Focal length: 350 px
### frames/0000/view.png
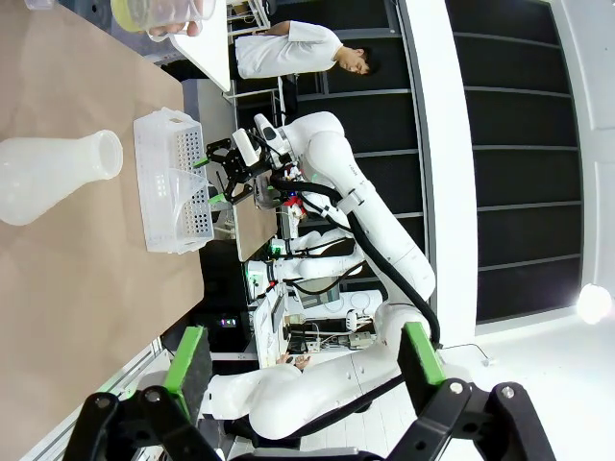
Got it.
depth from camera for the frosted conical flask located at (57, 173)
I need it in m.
Close to 0.22 m.

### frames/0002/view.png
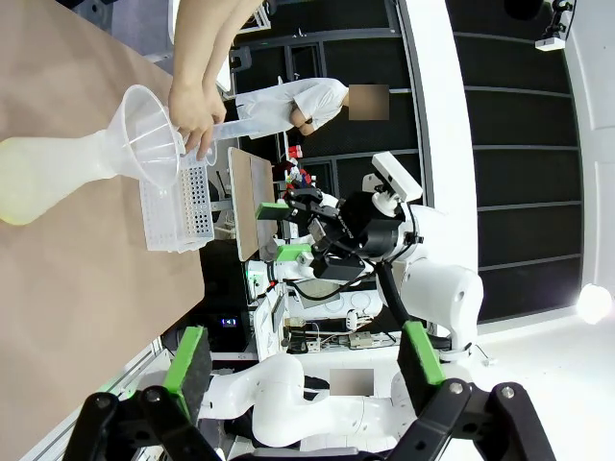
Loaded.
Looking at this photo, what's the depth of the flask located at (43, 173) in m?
0.27 m, roughly.

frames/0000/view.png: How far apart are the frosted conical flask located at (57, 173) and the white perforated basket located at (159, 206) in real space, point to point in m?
Approximately 0.40 m.

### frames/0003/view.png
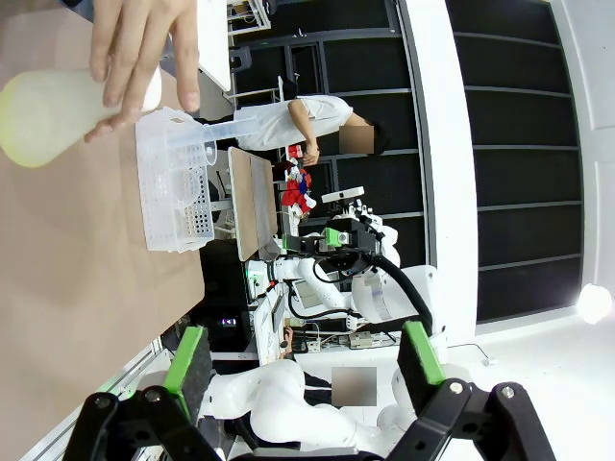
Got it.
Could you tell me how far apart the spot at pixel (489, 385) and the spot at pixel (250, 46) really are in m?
It comes to 5.65 m.

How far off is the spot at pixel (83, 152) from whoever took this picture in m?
Close to 0.45 m.

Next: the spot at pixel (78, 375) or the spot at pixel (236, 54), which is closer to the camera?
The spot at pixel (78, 375) is in front.

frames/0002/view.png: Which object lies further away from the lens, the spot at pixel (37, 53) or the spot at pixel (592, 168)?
My answer is the spot at pixel (592, 168).

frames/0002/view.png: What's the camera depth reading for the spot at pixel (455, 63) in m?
The depth is 3.91 m.

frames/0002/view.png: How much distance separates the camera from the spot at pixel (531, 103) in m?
4.05 m, roughly.

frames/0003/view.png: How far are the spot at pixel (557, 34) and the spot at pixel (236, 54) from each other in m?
Estimated: 5.00 m.

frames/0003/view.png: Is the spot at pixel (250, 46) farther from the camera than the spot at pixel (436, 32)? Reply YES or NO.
YES

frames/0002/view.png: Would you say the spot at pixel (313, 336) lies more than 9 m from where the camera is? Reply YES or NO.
NO

